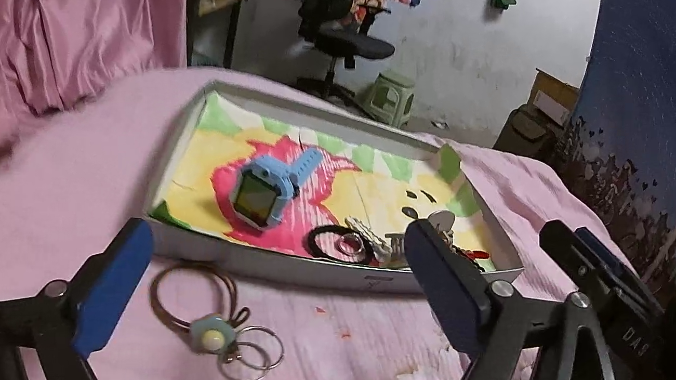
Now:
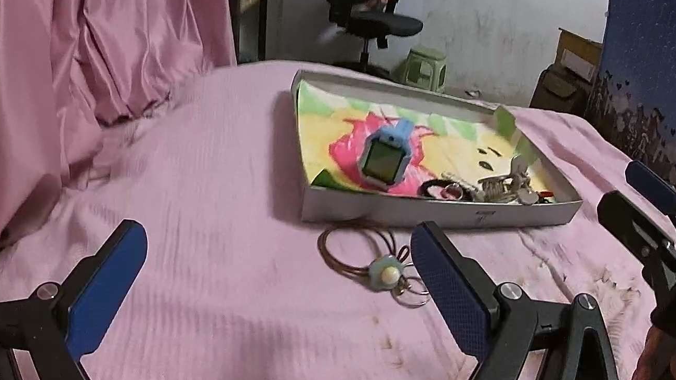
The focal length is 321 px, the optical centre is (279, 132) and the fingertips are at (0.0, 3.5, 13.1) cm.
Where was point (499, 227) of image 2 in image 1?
[402, 294]
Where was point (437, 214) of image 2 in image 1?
[312, 273]
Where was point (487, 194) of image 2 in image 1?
[393, 252]
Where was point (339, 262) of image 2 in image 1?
[165, 310]
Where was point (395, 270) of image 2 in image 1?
[218, 336]
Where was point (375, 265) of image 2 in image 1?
[198, 324]
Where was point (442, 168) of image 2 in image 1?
[348, 212]
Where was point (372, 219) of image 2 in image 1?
[224, 266]
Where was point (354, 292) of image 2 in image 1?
[167, 348]
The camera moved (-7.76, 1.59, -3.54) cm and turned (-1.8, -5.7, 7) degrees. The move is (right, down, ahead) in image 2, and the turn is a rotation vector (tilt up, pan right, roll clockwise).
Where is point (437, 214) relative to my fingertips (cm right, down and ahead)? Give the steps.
Match in image 1: (312, 273)
Lens distortion: too large to triangulate
Estimated depth ≈ 22.9 cm
Right of the camera ≈ 12.7 cm
Down from the camera ≈ 6.6 cm
Offset = (right, down, depth) − fingertips = (12.7, 6.6, 22.9) − (0.0, 3.5, 13.1) = (12.7, 3.1, 9.8) cm
Between the fingers? no
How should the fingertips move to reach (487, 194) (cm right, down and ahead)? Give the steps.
Match in image 1: (393, 252)
Lens distortion: too large to triangulate
Estimated depth ≈ 26.4 cm
Right of the camera ≈ 20.5 cm
Down from the camera ≈ 6.1 cm
Offset = (right, down, depth) − fingertips = (20.5, 6.1, 26.4) − (0.0, 3.5, 13.1) = (20.5, 2.6, 13.3) cm
Between the fingers? no
